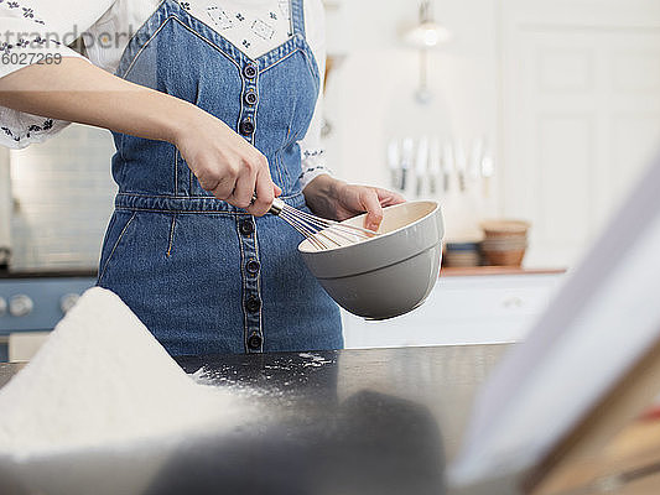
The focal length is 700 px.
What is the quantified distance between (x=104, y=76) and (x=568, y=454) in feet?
1.79

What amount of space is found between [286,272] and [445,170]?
1.98 m

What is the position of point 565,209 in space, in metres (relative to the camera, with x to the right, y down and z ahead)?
(0.95, -0.15, 2.80)

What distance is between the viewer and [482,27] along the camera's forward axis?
2.73 m

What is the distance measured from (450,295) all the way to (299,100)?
143cm

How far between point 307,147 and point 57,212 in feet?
5.37

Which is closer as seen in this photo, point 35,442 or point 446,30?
point 35,442

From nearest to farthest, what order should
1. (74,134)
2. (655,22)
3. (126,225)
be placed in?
(126,225) < (74,134) < (655,22)

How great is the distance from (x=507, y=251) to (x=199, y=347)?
1.77 metres

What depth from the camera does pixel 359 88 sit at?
2668 mm

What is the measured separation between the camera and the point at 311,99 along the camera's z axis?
91 cm

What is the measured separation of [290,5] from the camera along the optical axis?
89 centimetres

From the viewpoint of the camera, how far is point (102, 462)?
0.35 m

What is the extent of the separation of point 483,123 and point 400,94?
1.16ft

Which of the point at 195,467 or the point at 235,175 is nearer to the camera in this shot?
the point at 195,467

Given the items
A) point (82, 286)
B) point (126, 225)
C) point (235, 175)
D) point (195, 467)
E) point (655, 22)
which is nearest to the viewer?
point (195, 467)

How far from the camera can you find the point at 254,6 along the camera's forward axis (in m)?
0.86

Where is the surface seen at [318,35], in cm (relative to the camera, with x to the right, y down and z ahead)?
(-2, -29, 97)

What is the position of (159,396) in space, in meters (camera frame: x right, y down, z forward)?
(-0.11, 0.09, 0.43)

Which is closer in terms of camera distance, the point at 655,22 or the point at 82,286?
the point at 82,286

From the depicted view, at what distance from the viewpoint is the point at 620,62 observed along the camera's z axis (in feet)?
9.19

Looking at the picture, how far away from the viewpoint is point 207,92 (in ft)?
2.66

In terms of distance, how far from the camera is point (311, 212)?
97 centimetres
